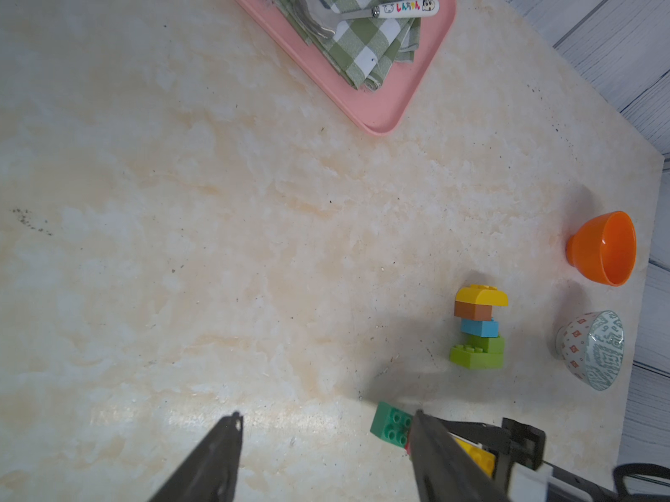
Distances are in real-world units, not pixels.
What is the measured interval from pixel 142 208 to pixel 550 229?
22.04 inches

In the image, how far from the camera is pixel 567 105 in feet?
1.603

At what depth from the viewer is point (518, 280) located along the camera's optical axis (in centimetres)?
43.8

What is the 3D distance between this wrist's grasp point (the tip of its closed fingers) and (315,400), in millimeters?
222

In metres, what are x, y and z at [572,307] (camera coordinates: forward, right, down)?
(0.502, 0.405, 0.092)

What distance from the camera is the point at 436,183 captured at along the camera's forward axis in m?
0.366

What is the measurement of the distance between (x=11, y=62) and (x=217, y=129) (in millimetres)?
137

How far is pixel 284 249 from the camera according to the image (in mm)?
279

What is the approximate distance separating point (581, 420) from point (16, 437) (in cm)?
78.0

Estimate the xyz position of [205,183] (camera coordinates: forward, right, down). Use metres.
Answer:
(0.247, -0.116, -0.055)

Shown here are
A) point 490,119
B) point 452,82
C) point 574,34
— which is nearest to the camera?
point 452,82

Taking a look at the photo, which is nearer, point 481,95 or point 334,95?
point 334,95

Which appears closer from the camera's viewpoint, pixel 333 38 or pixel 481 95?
pixel 333 38

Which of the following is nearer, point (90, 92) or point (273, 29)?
point (90, 92)

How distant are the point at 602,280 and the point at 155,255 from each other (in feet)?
1.950

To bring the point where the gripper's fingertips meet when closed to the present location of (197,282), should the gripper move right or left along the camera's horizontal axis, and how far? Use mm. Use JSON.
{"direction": "left", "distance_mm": 118}

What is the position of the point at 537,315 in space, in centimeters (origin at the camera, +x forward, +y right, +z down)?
(45.9, 31.9, 9.7)

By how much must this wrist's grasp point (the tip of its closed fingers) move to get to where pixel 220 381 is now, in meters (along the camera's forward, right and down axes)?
(0.159, -0.102, 0.059)

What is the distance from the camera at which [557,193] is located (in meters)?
0.480

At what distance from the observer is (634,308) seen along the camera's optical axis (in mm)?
602

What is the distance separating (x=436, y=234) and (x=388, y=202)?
0.080 m

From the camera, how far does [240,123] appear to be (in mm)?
261

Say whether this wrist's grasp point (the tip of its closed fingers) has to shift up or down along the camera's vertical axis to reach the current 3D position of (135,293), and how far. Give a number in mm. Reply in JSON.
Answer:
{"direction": "up", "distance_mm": 22}

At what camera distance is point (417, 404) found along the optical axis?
35.3cm

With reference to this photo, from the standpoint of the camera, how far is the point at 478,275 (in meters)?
0.401

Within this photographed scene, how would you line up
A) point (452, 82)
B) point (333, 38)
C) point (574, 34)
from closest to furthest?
1. point (333, 38)
2. point (452, 82)
3. point (574, 34)

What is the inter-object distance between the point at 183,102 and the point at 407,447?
1.216ft
